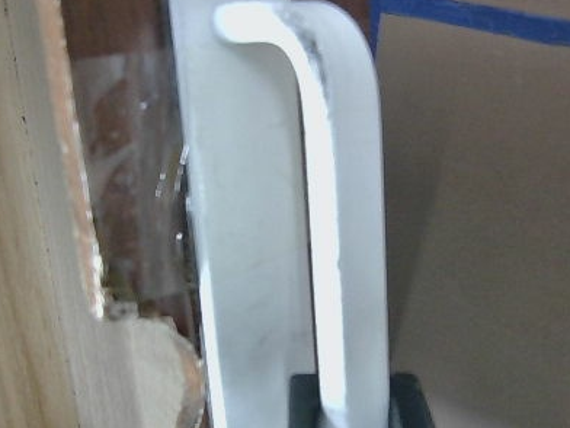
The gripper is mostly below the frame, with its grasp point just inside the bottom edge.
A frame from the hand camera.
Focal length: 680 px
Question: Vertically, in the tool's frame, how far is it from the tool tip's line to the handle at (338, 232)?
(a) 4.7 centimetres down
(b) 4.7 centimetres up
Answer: b

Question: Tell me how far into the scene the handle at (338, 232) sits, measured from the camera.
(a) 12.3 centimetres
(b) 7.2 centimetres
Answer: a

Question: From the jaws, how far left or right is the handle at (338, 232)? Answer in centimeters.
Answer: 0.5 centimetres to the left.

